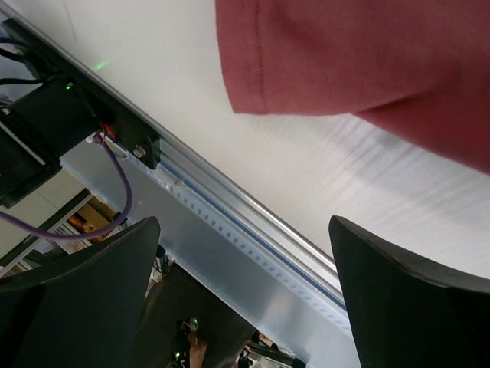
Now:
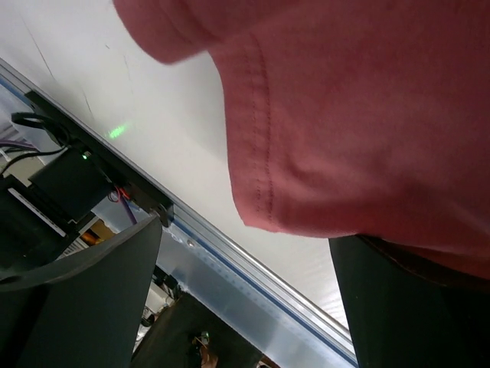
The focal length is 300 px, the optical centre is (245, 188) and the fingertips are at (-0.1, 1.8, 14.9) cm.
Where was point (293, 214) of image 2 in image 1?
[284, 85]
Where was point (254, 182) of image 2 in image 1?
[243, 50]
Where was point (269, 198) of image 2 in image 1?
[258, 68]
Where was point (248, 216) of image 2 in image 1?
[238, 98]
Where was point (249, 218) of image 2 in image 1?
[239, 100]
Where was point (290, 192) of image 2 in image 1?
[280, 55]
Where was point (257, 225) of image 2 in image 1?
[247, 110]
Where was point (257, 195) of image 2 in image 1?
[247, 68]
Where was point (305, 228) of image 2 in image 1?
[297, 103]
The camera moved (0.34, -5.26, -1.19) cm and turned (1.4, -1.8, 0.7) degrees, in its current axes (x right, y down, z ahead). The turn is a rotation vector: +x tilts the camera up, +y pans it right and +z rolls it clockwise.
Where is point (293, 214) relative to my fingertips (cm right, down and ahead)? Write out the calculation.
Same point in image 1: (284, 85)
Lens distortion: small
With the camera's turn undone = (284, 85) rotated by (-1.4, 1.8, -0.7) degrees = (292, 92)
Parallax in y = 92 - 214 = -122 px
Pixels from centre = 92 - 188 = -96 px
Depth = (focal length × move down - pixels from centre × move ahead) / parallax = (300 × (-5.26) - (-96) × (-1.19)) / (-122) = (-1578 - 114.24) / (-122) = -1692.24 / (-122) = 13.9 cm
Right of the camera = (x - centre x) × depth / focal length = (293 - 245) × 13.9 / 300 = 2.2 cm
Down from the camera = (y - centre y) × depth / focal length = (214 - 188) × 13.9 / 300 = 1.2 cm
Offset = (right, down, depth) - fingertips = (2.2, 1.2, 13.9) - (-0.1, 1.8, 14.9) = (2.3, -0.6, -1.0) cm
Is that point where the fingertips would close? maybe
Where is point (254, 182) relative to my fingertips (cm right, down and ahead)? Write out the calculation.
Same point in image 1: (243, 50)
Lens distortion: small
With the camera's turn undone = (243, 50) rotated by (-1.4, 1.8, -0.7) degrees = (251, 59)
Parallax in y = 59 - 182 = -123 px
Pixels from centre = 59 - 188 = -129 px
Depth = (focal length × move down - pixels from centre × move ahead) / parallax = (300 × (-5.26) - (-129) × (-1.19)) / (-123) = (-1578 - 153.51) / (-123) = -1731.51 / (-123) = 14.1 cm
Right of the camera = (x - centre x) × depth / focal length = (254 - 245) × 14.1 / 300 = 0.4 cm
Down from the camera = (y - centre y) × depth / focal length = (182 - 188) × 14.1 / 300 = -0.3 cm
Offset = (right, down, depth) - fingertips = (0.4, -0.3, 14.1) - (-0.1, 1.8, 14.9) = (0.5, -2.1, -0.8) cm
Is that point where the fingertips would close? no
